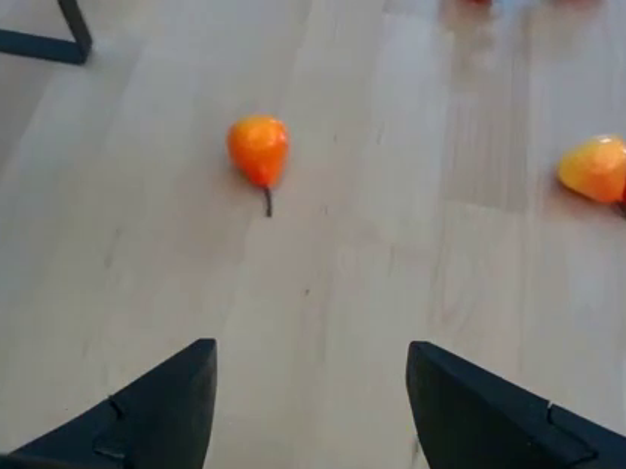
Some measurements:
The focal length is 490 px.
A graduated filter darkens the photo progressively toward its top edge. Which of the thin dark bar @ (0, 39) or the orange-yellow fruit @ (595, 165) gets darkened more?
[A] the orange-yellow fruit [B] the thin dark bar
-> [B] the thin dark bar
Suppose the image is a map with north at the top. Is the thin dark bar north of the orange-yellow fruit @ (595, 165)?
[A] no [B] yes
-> [B] yes
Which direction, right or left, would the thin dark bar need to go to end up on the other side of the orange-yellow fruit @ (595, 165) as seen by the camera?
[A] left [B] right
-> [B] right
